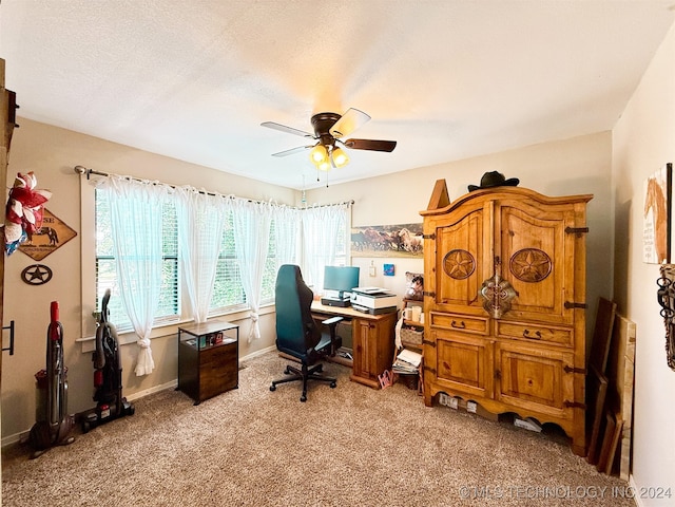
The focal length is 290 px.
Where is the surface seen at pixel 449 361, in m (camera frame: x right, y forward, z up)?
(1.00, 2.57, -0.96)

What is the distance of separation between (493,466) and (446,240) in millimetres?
1680

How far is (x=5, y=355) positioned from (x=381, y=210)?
3.71 m

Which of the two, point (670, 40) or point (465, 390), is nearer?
point (670, 40)

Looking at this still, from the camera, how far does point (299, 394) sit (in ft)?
9.53

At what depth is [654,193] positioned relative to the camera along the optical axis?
5.08ft

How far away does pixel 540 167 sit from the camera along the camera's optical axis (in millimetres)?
2770

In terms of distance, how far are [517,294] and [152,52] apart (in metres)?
2.88

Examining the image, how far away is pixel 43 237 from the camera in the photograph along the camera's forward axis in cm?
230

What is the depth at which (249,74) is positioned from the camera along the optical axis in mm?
1728

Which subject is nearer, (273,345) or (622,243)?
(622,243)

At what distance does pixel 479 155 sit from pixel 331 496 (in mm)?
3228

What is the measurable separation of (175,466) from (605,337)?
3268 millimetres

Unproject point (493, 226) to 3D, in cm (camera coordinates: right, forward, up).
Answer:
(125, 232, 22)

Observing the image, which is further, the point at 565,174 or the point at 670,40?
the point at 565,174

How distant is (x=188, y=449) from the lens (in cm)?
211

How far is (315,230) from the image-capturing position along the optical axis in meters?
4.36

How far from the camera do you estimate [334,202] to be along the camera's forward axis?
4250mm

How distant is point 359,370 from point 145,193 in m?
2.84

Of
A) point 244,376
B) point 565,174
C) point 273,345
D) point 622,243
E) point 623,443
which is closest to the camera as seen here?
point 623,443

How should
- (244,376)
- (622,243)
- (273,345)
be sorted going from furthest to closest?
1. (273,345)
2. (244,376)
3. (622,243)

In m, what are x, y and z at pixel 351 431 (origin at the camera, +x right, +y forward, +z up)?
(0.11, 2.32, -1.43)

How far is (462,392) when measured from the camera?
8.21 ft
